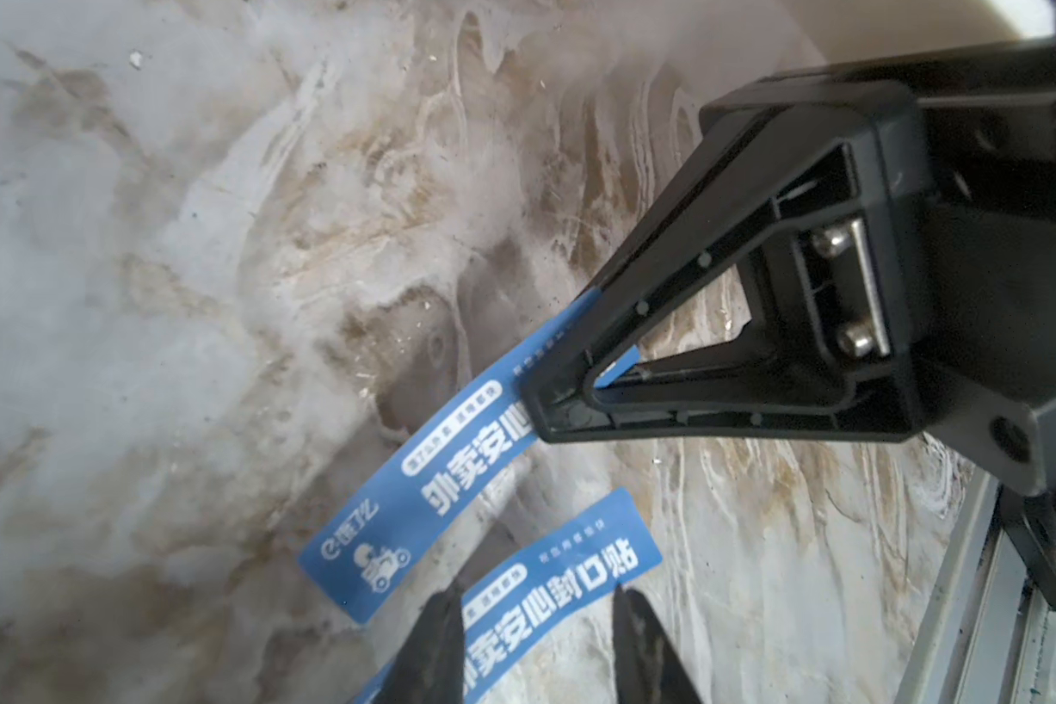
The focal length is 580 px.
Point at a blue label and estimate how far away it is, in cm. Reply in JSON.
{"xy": [595, 552], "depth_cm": 13.3}
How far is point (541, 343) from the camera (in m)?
0.13
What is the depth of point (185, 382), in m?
0.12
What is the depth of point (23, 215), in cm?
11.0
